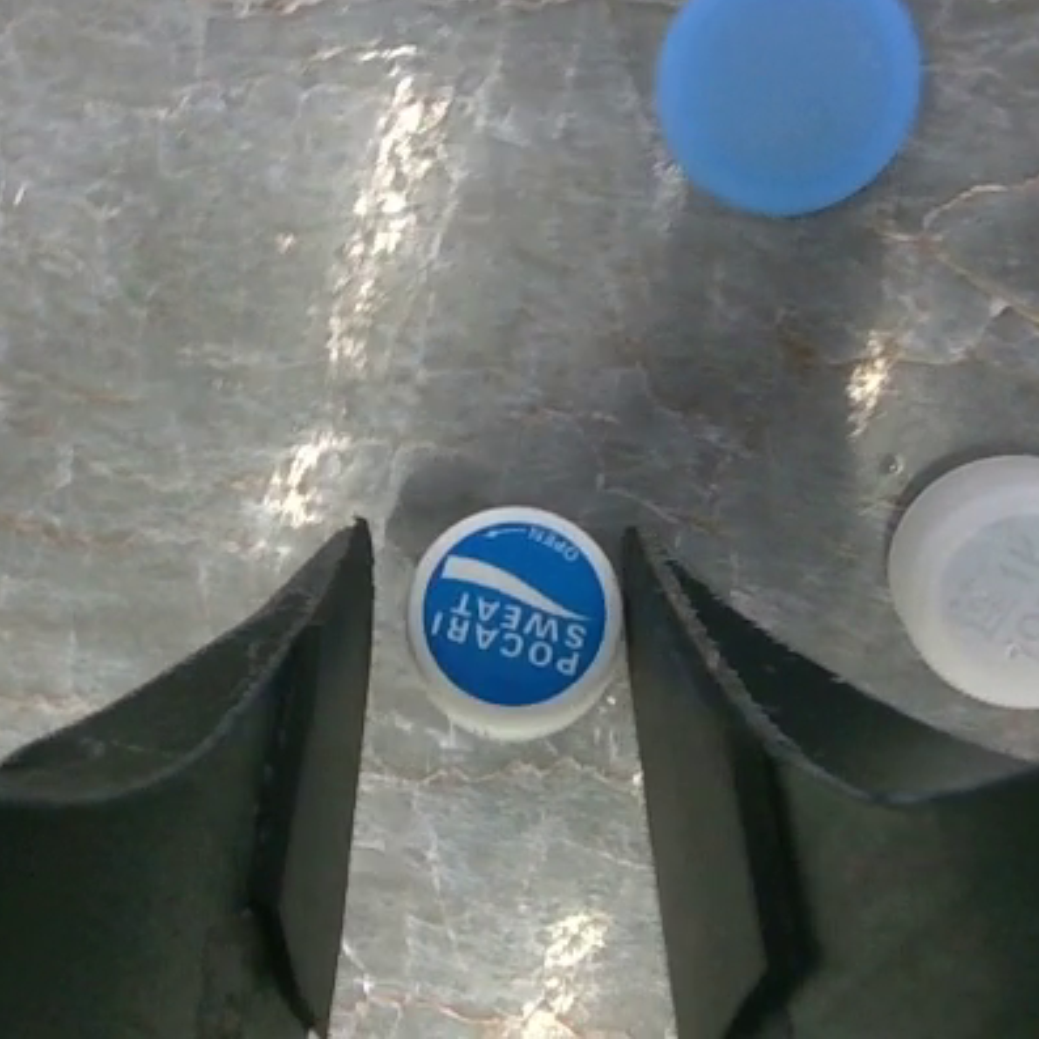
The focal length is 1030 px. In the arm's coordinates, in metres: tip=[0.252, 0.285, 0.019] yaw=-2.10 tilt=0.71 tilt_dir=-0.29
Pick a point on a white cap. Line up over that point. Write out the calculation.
White cap: at (1027, 582)
Where the gripper would land: (502, 555)
Offset right in the picture: about 0.071 m
Offset up in the picture: about 0.002 m
Picture right, in the arm's axes = (cos(yaw), sin(yaw)) = (cos(-2.10), sin(-2.10)) = (-0.505, -0.863)
Picture up, in the arm's axes = (-sin(yaw), cos(yaw)) = (0.863, -0.505)
Move = offset right * picture right + offset up * picture up = 0.071 * (-0.505, -0.863) + 0.002 * (0.863, -0.505) = (-0.034, -0.062) m
New position = tip + move = (0.252, 0.285) + (-0.034, -0.062) = (0.218, 0.223) m
Distance to move = sqrt((-0.034)^2 + (-0.062)^2) = 0.071 m
Lined up before the move (within 0.02 m)? 0.071 >= 0.02, so no
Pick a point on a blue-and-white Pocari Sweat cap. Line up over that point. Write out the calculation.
Blue-and-white Pocari Sweat cap: at (516, 621)
Where the gripper would land: (502, 555)
Offset right in the picture: about 0.005 m
Offset up in the picture: about -0.004 m
Picture right, in the arm's axes = (cos(yaw), sin(yaw)) = (cos(-2.10), sin(-2.10)) = (-0.505, -0.863)
Picture up, in the arm's axes = (-sin(yaw), cos(yaw)) = (0.863, -0.505)
Move = offset right * picture right + offset up * picture up = 0.005 * (-0.505, -0.863) + (-0.004) * (0.863, -0.505) = (-0.006, -0.002) m
New position = tip + move = (0.252, 0.285) + (-0.006, -0.002) = (0.246, 0.283) m
Distance to move = sqrt((-0.006)^2 + (-0.002)^2) = 0.006 m
Lined up before the move (within 0.02 m)? 0.006 < 0.02, so yes
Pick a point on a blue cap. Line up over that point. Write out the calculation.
Blue cap: at (789, 79)
Where the gripper would land: (502, 555)
Offset right in the picture: about 0.037 m
Offset up in the picture: about 0.065 m
Picture right, in the arm's axes = (cos(yaw), sin(yaw)) = (cos(-2.10), sin(-2.10)) = (-0.505, -0.863)
Picture up, in the arm's axes = (-sin(yaw), cos(yaw)) = (0.863, -0.505)
Move = offset right * picture right + offset up * picture up = 0.037 * (-0.505, -0.863) + 0.065 * (0.863, -0.505) = (0.037, -0.065) m
New position = tip + move = (0.252, 0.285) + (0.037, -0.065) = (0.289, 0.220) m
Distance to move = sqrt(0.037^2 + (-0.065)^2) = 0.075 m
Lined up before the move (within 0.02 m)? 0.075 >= 0.02, so no
